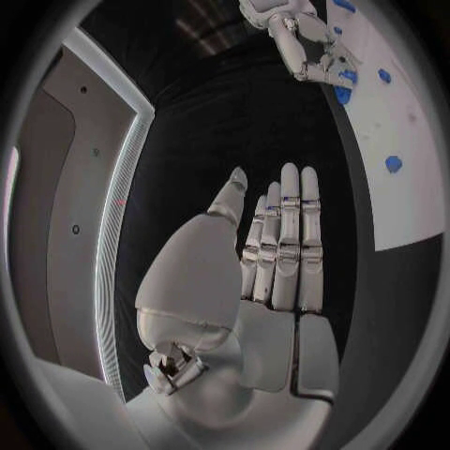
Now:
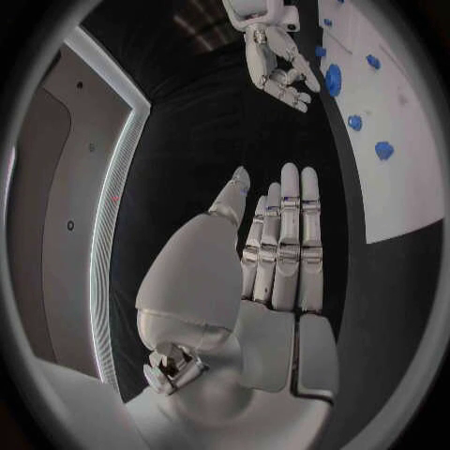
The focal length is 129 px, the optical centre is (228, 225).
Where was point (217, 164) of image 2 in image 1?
[224, 168]
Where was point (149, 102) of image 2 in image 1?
[153, 107]
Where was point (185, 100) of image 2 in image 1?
[189, 104]
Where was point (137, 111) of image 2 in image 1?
[141, 115]
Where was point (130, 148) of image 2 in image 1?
[135, 152]
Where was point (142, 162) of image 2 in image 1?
[147, 166]
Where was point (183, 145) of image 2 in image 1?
[188, 149]
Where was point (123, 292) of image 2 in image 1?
[128, 295]
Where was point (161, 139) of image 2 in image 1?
[166, 143]
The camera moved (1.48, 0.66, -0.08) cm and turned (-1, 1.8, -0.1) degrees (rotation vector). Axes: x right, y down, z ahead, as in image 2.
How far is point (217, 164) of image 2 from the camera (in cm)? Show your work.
In image 1: (224, 168)
Lens distortion: too large to triangulate
Depth ≈ 73.8 cm
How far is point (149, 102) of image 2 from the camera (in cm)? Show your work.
In image 1: (153, 107)
Lens distortion: too large to triangulate
Depth ≈ 134.6 cm
